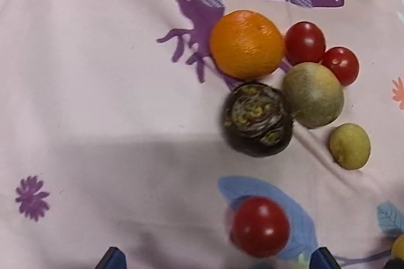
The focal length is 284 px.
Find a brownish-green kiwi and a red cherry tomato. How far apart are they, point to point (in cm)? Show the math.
Brownish-green kiwi: at (312, 94), depth ≈ 15.1 cm
Red cherry tomato: at (260, 227), depth ≈ 13.8 cm
Gap across the image ≈ 7.9 cm
Depth gap = 15.1 - 13.8 = 1.3 cm
Distance = √(gap across the image² + depth gap²) = √(7.9² + 1.3²) = 8.0 cm
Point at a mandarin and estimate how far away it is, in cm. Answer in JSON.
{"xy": [246, 43], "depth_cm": 14.5}
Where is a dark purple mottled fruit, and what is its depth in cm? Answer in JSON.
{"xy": [256, 121], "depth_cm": 15.2}
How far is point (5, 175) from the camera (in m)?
0.143
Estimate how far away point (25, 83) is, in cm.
15.5
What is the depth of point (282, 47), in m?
0.153
